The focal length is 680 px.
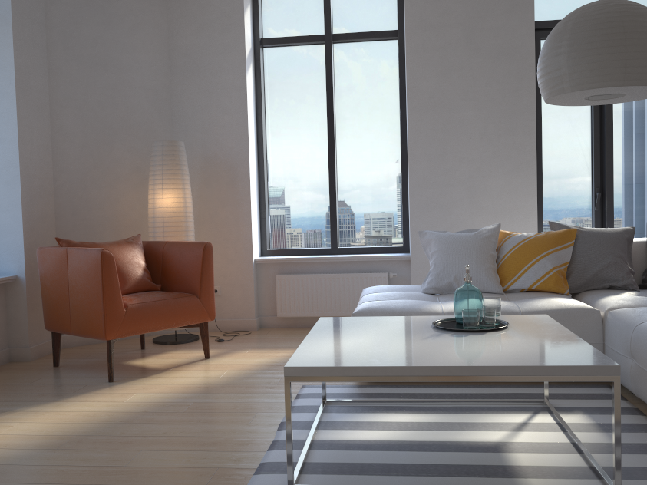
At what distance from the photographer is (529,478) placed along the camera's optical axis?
2377 mm

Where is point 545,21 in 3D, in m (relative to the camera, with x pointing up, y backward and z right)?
(1.84, -5.70, 1.85)

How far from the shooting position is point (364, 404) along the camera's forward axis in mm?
3345

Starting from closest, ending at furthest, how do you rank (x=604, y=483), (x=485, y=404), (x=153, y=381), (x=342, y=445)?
(x=604, y=483) < (x=342, y=445) < (x=485, y=404) < (x=153, y=381)

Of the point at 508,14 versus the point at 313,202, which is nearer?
the point at 508,14

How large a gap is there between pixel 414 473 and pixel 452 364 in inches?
19.0

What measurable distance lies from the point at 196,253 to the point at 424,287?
1.52 m

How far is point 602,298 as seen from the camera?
12.8ft

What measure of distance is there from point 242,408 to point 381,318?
829 mm

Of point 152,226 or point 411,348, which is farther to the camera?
point 152,226

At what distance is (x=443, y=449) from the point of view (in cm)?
269

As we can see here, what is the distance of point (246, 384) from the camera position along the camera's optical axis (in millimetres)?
3878

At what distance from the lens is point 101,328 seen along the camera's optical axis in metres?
3.96

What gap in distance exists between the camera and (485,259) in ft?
14.1

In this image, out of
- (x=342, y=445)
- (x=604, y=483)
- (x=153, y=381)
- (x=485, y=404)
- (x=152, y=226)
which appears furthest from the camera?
(x=152, y=226)

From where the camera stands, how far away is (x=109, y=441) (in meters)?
2.93

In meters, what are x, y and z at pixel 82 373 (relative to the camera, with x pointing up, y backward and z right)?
(-0.83, -4.27, -1.52)

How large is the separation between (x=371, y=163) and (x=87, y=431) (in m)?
3.61

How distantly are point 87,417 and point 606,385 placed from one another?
2659mm

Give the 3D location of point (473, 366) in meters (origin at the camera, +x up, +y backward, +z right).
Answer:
(-0.41, -2.23, 0.49)

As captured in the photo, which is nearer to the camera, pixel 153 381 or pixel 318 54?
pixel 153 381

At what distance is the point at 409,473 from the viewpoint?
2.45 meters

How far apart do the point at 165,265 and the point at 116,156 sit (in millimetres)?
1197
